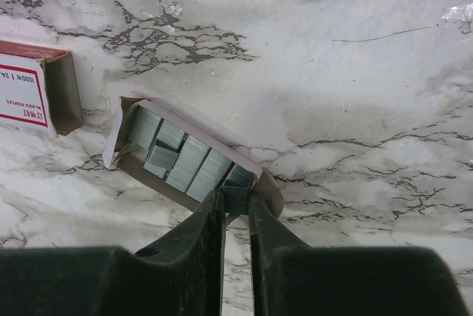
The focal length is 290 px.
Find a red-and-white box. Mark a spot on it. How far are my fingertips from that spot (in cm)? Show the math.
Where the fingertips would meet: at (237, 196), depth ~ 14.9 cm
Red-and-white box: at (22, 82), depth ~ 12.9 cm
Ahead = object depth - fingertip depth = 12.9 - 14.9 = -2.0 cm
Right of the fingertips ~ -9.8 cm
Down from the fingertips ~ -5.4 cm
Total distance = sqrt(ahead**2 + right**2 + down**2) = sqrt((-2.0)**2 + (-9.8)**2 + (-5.4)**2) = 11.4 cm
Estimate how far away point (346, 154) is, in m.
0.135
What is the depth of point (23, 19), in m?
0.132
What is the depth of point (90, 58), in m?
0.135
